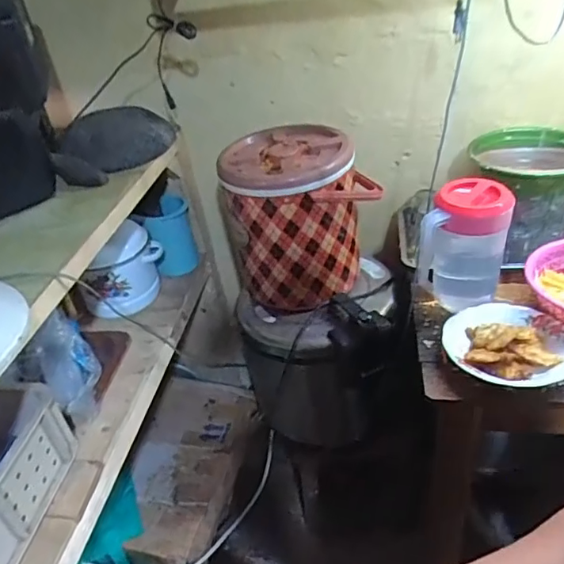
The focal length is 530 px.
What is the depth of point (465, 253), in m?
0.922
